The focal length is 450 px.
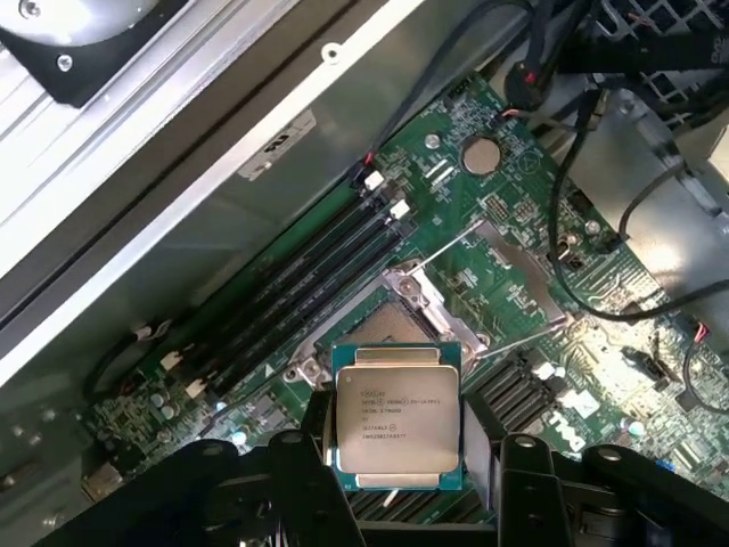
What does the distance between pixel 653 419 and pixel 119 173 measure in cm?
29.0

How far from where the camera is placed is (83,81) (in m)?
0.277

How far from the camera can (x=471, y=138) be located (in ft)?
0.808

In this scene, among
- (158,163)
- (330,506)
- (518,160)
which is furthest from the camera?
(518,160)

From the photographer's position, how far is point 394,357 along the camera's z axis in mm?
147

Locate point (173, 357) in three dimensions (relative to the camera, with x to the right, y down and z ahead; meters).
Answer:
(-0.105, 0.044, 0.248)

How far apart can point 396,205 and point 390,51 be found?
97 millimetres

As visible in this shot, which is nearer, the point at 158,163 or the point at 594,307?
the point at 158,163

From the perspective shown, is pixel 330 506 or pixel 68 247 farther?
pixel 68 247

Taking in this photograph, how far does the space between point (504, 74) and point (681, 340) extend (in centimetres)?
18.5

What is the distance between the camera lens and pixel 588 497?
0.298ft

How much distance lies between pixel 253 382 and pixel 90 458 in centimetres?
9.5

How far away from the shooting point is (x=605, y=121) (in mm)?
262

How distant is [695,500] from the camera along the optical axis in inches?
3.12

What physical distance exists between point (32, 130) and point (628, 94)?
1.211ft

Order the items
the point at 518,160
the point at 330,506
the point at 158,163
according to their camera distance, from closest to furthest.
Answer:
the point at 330,506 < the point at 158,163 < the point at 518,160

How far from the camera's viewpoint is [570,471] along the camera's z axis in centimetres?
9.9

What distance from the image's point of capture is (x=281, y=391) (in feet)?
0.862

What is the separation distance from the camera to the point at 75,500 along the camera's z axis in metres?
0.212

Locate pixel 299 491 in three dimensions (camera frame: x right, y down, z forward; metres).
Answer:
(-0.012, 0.039, 0.082)

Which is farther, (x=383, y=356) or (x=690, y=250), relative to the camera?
(x=690, y=250)

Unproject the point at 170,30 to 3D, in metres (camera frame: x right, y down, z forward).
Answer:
(-0.121, -0.155, 0.277)

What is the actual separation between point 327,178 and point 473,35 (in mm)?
97
